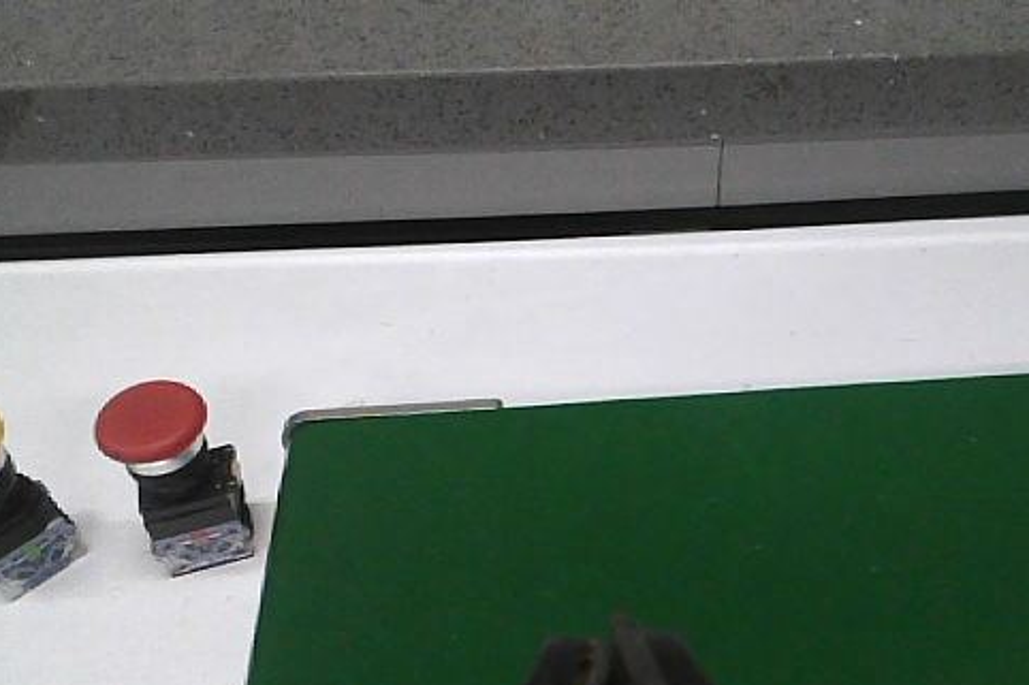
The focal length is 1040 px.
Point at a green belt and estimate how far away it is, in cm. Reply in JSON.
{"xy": [837, 555], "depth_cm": 33.6}
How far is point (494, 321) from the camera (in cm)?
51.3
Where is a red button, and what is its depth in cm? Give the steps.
Location: (156, 423)
Edge pixels: (94, 428), (208, 419)
Span in the image = √((208 − 94)² + (428 − 419)²) = 114 px
Real span ≈ 3.9 cm
Depth = focal length × real span ÷ span in the image = 1040 × 3.9 ÷ 114 = 35.6 cm
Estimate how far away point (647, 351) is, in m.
0.498
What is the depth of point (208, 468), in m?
0.398
